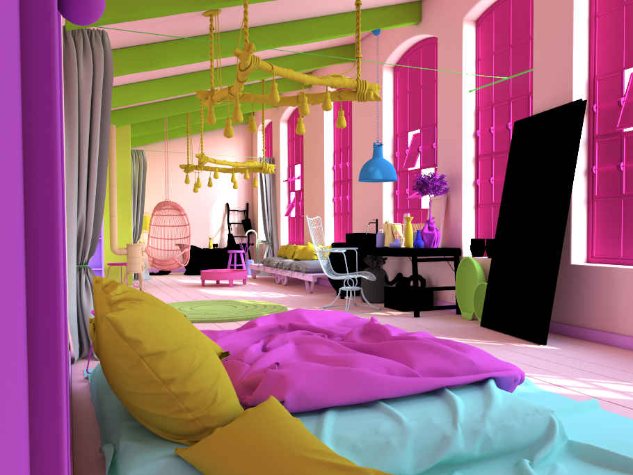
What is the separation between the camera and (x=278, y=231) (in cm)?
1415

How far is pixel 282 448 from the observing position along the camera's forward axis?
2.13 meters

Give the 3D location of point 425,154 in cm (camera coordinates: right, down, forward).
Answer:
(154, -117, 873)

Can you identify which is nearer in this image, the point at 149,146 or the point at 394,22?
the point at 394,22

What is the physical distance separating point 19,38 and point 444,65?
314 inches

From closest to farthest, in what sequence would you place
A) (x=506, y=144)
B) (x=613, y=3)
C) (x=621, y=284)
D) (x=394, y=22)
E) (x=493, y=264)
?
(x=621, y=284) < (x=613, y=3) < (x=493, y=264) < (x=506, y=144) < (x=394, y=22)

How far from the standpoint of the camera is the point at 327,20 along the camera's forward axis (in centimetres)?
788

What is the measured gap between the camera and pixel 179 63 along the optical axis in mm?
7242

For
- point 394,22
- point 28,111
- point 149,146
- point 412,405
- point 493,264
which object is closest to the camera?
point 28,111

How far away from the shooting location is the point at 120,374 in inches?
89.6

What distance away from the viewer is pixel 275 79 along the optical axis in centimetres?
1187

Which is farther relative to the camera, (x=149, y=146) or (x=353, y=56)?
(x=149, y=146)

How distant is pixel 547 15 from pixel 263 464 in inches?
223

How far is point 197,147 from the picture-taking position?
1554 cm

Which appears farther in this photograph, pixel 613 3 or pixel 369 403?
pixel 613 3

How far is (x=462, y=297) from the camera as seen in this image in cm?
727

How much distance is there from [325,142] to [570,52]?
6119mm

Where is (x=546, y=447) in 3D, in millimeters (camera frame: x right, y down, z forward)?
(1026, 938, 2731)

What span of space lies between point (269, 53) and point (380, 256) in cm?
347

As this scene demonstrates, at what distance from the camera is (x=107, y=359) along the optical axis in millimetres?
2281

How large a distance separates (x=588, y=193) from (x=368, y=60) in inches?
193

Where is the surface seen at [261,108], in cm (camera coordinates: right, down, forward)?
(-124, -289, 1387)

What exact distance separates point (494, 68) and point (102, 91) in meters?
4.47
